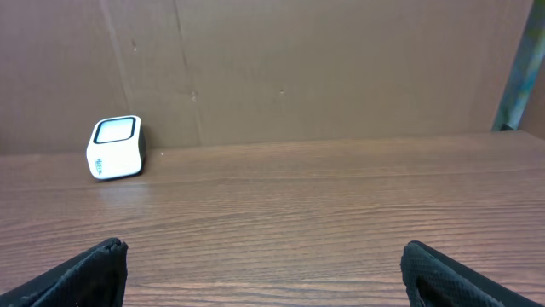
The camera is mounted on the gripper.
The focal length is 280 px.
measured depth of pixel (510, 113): 60.6 cm
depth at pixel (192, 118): 62.4 cm
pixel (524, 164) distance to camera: 49.0 cm
